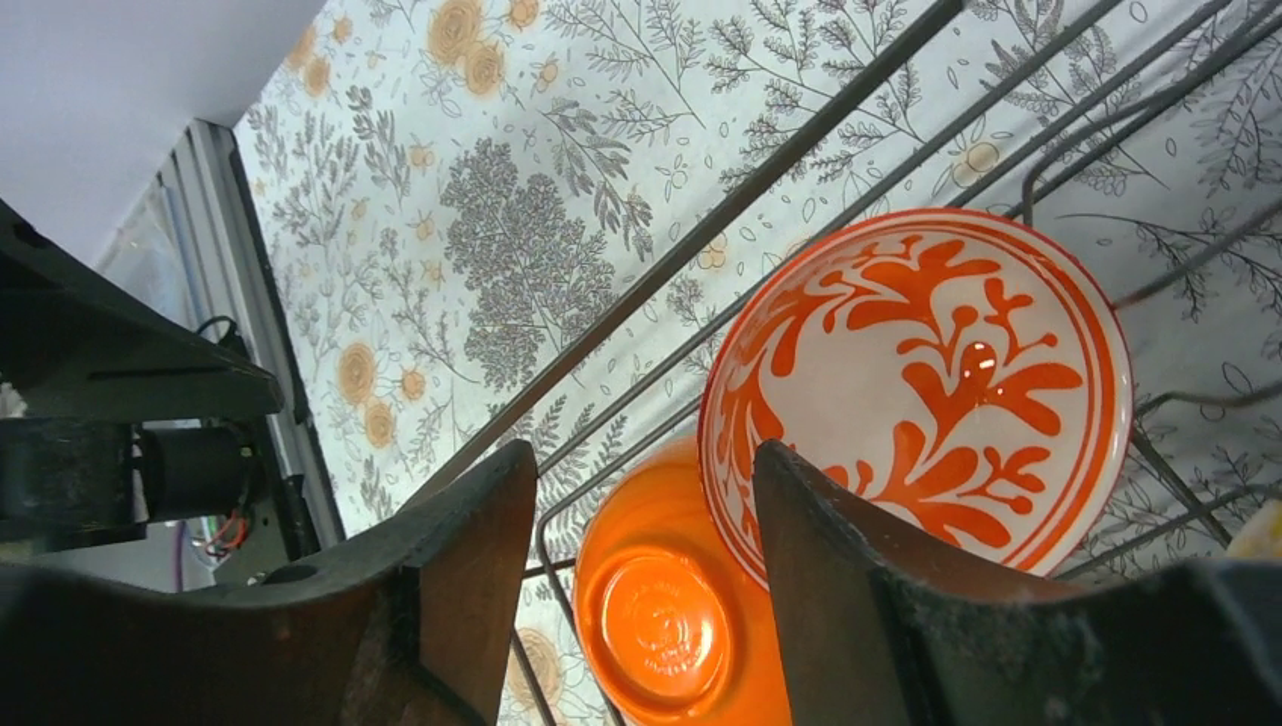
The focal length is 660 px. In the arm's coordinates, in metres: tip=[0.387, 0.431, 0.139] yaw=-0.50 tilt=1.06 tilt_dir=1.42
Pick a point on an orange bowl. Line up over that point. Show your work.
Orange bowl: pixel (675, 616)
Going straight down, the gripper lands at: (709, 446)
Error right in the image ≈ -0.024 m
Error up in the image ≈ -0.053 m
Image right, in the arm's axes = (cos(yaw), sin(yaw)) = (cos(-0.50), sin(-0.50)) = (0.878, -0.479)
Image up, in the arm's axes = (-sin(yaw), cos(yaw)) = (0.479, 0.878)
Move = error right × image right + error up × image up = -0.024 × (0.878, -0.479) + (-0.053) × (0.479, 0.878) = (-0.046, -0.035) m
New position = tip + move = (0.387, 0.431) + (-0.046, -0.035) = (0.341, 0.396) m
Distance to move = √((-0.046)² + (-0.035)²) = 0.058 m
Already lined up (within 0.02 m)? 0.058 ≥ 0.02, so no
